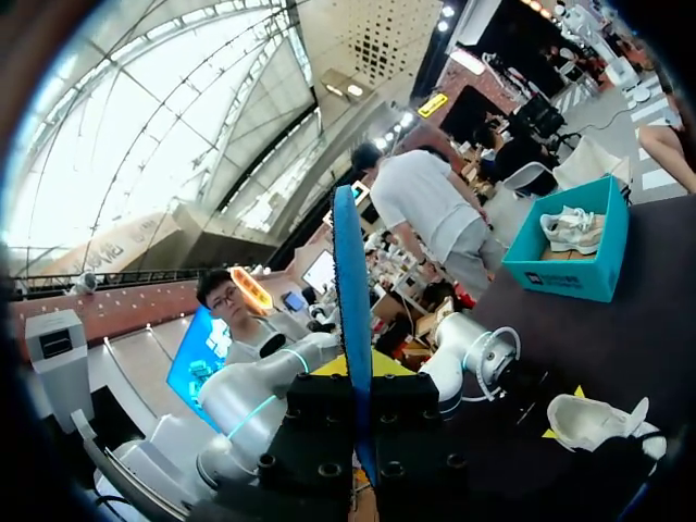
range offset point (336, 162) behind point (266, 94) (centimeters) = 268
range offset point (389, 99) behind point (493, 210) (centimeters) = 171
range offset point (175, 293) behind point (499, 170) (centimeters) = 132
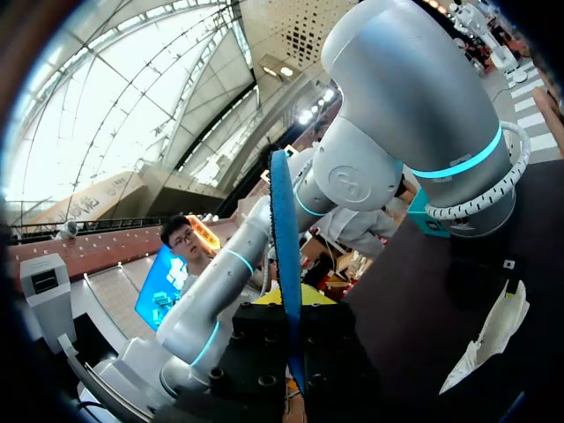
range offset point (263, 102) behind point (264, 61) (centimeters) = 113
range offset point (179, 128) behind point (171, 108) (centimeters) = 69
